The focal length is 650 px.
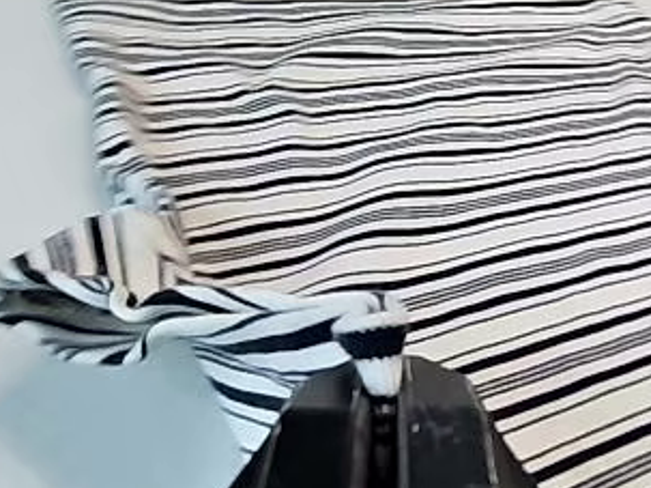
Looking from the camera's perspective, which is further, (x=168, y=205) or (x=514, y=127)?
(x=514, y=127)

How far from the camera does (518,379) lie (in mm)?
186

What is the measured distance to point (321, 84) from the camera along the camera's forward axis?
28.9 centimetres

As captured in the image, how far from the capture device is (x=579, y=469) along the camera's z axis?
0.543 feet

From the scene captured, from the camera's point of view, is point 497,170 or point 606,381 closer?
point 606,381

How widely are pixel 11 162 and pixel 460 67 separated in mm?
195

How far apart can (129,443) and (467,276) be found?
0.385ft

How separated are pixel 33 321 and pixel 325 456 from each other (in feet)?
0.330

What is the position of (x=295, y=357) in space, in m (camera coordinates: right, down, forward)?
(-0.005, 0.019, 0.111)

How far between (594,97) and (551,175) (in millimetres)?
78

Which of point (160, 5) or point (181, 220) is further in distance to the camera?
point (160, 5)

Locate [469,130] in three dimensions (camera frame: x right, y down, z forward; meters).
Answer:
(0.061, -0.048, 0.281)

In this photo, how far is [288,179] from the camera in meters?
0.241

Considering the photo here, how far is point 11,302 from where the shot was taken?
0.484 ft

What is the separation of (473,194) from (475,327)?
0.067 metres

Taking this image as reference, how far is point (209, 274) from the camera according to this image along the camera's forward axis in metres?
0.201

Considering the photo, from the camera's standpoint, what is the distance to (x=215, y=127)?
0.843 feet

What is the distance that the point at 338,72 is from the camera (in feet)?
0.979

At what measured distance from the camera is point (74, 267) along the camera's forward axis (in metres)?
0.146

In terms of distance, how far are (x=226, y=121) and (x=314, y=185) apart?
0.046 meters

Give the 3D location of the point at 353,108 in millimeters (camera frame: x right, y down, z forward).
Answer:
(12, -55, 280)
